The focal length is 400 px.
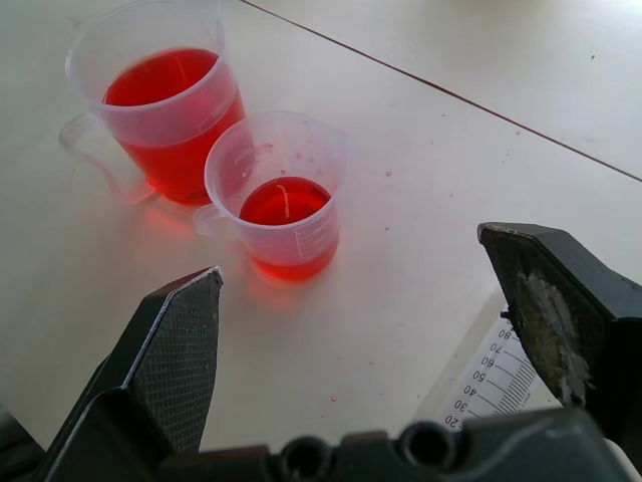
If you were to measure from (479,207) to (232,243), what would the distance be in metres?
0.184

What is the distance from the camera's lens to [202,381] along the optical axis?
8.1 centimetres

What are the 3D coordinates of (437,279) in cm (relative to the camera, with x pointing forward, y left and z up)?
(26.7, -8.2, -2.6)

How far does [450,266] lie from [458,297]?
22 mm

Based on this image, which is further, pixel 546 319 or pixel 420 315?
pixel 420 315

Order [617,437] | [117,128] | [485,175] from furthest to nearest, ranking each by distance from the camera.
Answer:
[485,175] → [117,128] → [617,437]

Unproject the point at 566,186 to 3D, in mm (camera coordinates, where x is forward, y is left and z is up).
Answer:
(302, -193, 42)

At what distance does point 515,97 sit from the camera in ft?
1.118

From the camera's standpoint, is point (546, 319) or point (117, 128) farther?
point (117, 128)

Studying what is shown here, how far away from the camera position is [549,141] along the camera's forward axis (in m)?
0.321

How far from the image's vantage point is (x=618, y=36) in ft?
1.235

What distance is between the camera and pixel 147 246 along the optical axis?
0.278 meters

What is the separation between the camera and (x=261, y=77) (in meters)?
0.347

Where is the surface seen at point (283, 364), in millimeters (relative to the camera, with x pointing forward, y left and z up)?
(241, 21, -76)

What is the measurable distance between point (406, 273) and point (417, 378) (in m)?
0.068

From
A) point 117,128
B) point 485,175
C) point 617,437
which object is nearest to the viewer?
point 617,437

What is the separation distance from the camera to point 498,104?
337 millimetres

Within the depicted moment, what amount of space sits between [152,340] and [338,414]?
0.614ft

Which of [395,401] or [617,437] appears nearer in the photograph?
[617,437]

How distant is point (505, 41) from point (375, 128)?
169mm

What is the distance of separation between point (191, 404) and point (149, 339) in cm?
1.6

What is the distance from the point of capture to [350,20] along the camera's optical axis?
382 millimetres

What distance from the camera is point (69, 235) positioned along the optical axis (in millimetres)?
283
